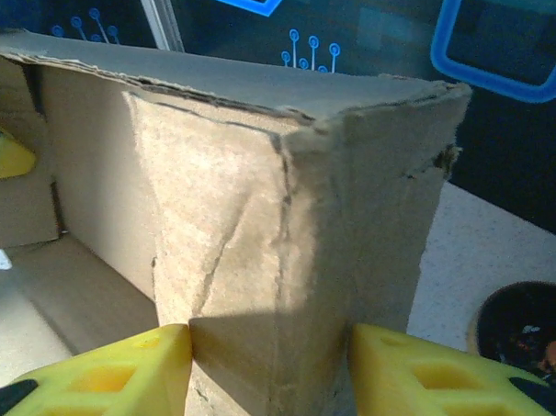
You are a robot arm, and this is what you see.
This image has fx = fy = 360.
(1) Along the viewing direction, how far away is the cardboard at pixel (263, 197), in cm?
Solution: The range from the camera to the cardboard at pixel (263, 197) is 6.7cm.
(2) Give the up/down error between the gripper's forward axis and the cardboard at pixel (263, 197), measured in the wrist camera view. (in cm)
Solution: In the gripper's frame, the cardboard at pixel (263, 197) sits relative to its pointing line, up or down, at 4.4cm up.
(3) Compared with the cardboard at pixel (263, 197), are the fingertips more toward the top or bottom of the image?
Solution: The fingertips are closer to the bottom edge than the cardboard at pixel (263, 197).
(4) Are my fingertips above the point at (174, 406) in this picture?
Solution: Yes.
